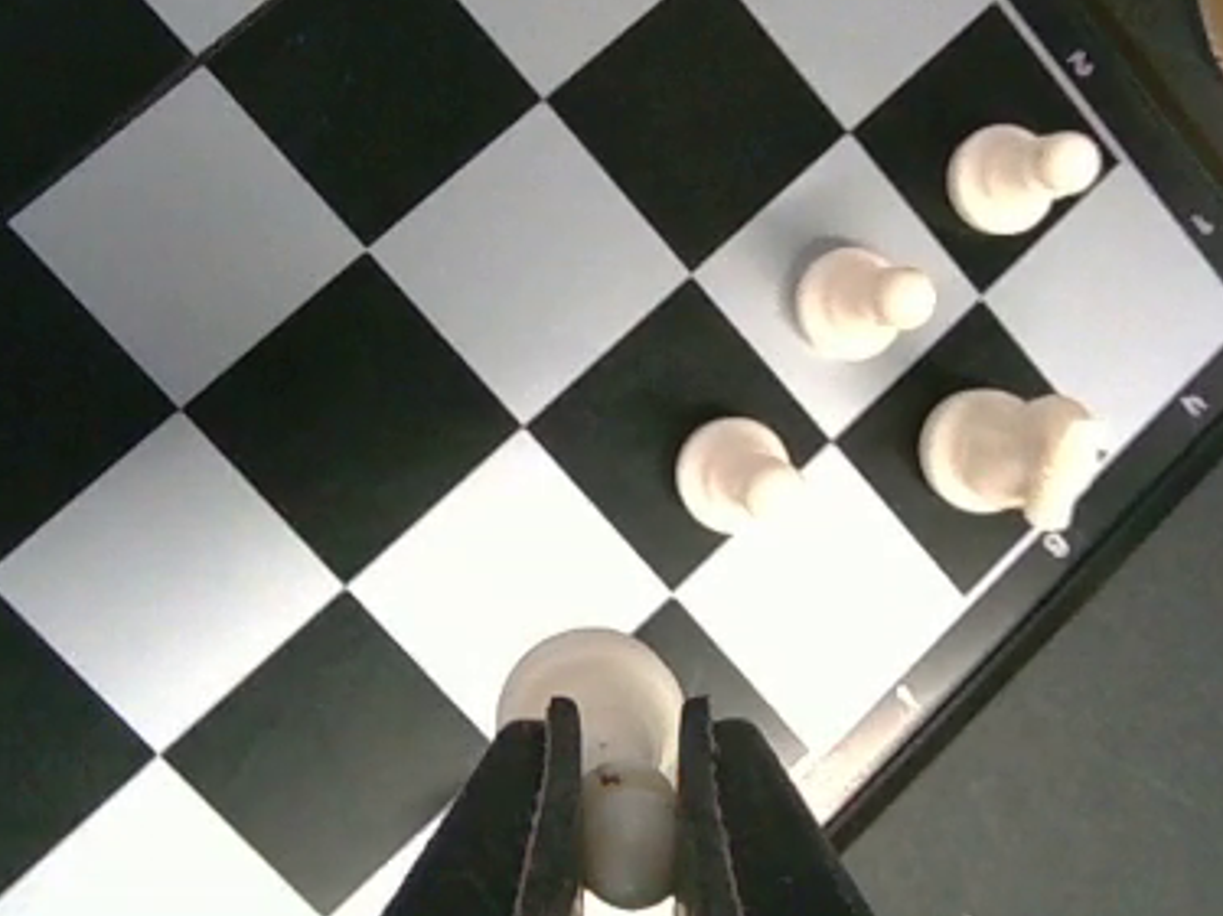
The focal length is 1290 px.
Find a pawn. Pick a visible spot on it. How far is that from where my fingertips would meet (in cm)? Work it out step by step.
Where the fingertips would meet: pixel (637, 789), depth ≈ 9.6 cm
Pawn: pixel (1009, 174), depth ≈ 18.1 cm
Forward = object depth - fingertip depth = 18.1 - 9.6 = 8.5 cm
Right of the fingertips ≈ 5.3 cm
Down from the fingertips ≈ -5.7 cm
Total distance = √(forward² + right² + down²) = √(8.5² + 5.3² + (-5.7)²) = 11.5 cm
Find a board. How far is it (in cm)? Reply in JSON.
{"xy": [249, 60], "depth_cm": 16.6}
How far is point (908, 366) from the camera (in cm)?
18.6
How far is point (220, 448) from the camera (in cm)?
16.5
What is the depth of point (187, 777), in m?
0.16
